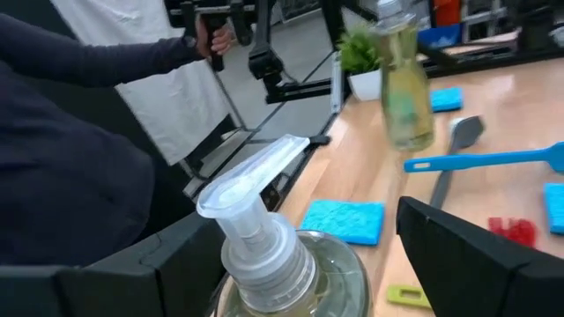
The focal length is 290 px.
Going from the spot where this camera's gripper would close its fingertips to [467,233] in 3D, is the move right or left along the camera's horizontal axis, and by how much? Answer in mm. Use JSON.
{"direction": "right", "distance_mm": 37}

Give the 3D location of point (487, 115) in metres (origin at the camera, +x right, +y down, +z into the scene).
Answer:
(0.332, -0.072, 0.455)

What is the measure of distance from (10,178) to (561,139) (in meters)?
0.721

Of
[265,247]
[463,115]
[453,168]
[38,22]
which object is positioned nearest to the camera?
[265,247]

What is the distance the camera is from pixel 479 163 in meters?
0.346

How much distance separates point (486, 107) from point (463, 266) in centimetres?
51.3

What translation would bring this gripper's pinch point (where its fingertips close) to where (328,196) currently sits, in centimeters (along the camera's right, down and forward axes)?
(6.0, 3.9, 33.4)

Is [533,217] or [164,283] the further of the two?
[533,217]

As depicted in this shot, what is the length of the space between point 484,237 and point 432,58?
64.3 cm

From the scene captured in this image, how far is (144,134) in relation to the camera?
82.69 inches

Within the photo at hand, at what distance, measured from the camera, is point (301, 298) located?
98mm

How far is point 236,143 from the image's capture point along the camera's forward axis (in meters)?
2.780

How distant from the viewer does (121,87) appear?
1.961 m

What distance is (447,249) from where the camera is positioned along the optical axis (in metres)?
0.077

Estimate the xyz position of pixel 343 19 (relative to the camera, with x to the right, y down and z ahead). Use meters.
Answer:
(0.135, -0.316, 0.636)

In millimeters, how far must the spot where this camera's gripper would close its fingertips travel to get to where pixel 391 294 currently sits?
231

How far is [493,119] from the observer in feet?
1.453

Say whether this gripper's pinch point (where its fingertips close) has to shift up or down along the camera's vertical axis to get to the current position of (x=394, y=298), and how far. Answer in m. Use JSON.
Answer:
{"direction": "down", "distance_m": 0.118}

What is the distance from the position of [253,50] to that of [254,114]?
2.440 m

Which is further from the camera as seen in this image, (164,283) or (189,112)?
(189,112)

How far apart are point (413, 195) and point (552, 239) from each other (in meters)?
0.142

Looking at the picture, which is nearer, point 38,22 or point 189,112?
point 38,22

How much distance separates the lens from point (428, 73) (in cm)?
62.6

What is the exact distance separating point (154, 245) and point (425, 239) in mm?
77

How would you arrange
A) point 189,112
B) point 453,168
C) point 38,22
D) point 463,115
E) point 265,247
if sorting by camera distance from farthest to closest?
point 189,112
point 38,22
point 463,115
point 453,168
point 265,247

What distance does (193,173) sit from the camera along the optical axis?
2530mm

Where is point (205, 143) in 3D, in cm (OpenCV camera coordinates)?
(-73.1, -16.0, 268.0)
